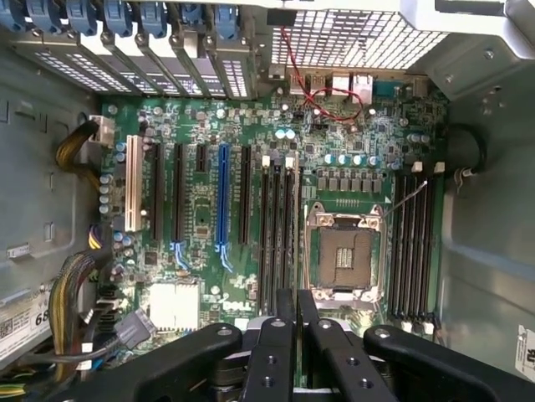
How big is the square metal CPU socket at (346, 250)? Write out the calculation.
Real span ≈ 5.4 cm
Endpoints: (345, 287), (347, 229)
Span in pixels = √((347 - 345)² + (287 - 229)²) = 58 px
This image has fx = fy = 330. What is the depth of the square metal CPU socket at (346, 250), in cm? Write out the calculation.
Distance = focal length × real span / span in pixels = 330 × 5.4 / 58 = 30.7 cm
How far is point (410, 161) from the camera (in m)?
0.30
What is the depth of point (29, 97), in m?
0.22
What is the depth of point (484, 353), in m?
0.25
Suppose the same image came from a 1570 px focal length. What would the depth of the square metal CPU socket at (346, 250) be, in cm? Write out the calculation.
Distance = focal length × real span / span in pixels = 1570 × 5.4 / 58 = 146.2 cm
